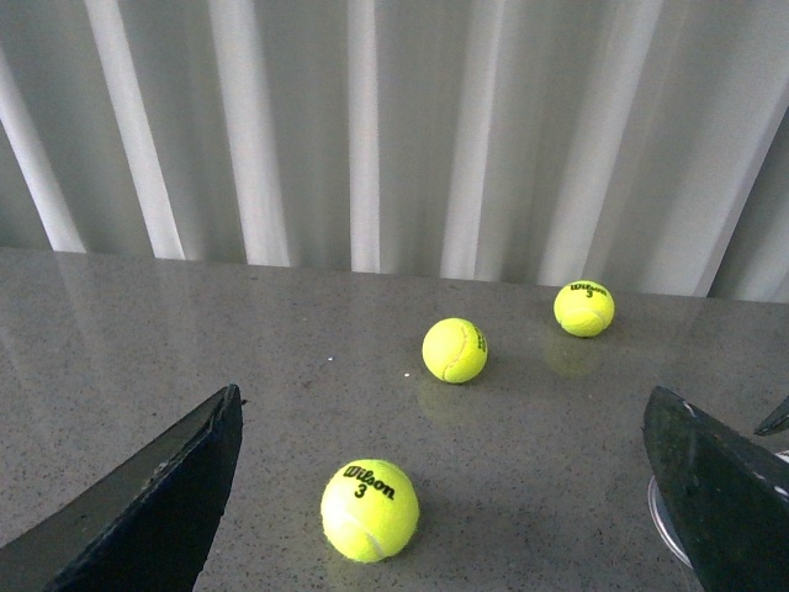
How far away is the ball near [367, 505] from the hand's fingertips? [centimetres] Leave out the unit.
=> 25.0
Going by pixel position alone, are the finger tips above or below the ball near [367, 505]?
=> above
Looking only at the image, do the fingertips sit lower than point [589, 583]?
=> no
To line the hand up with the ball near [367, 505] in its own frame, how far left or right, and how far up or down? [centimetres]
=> left: 2.6; down: 20.8
